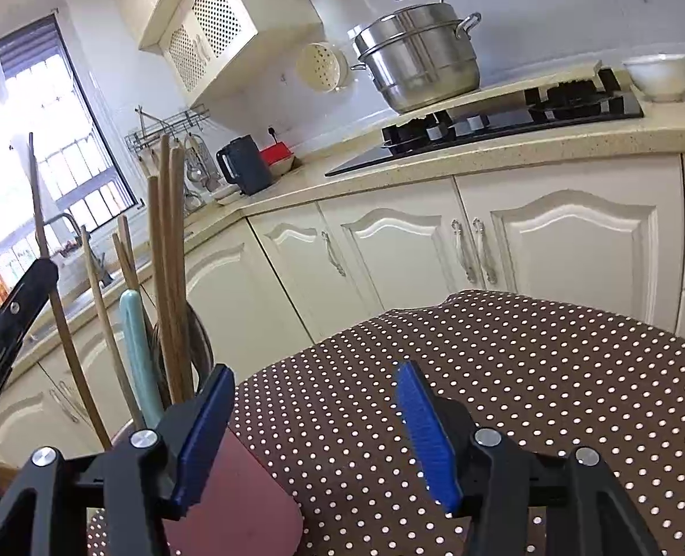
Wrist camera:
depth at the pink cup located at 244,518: 15.2 cm
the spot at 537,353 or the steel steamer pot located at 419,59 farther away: The steel steamer pot located at 419,59
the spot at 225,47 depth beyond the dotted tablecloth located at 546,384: 89.0 cm
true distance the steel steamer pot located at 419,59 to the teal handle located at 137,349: 79.9 cm
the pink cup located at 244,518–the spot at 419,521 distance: 9.8 cm
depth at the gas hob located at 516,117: 61.1 cm
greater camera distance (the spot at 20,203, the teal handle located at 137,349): The spot at 20,203
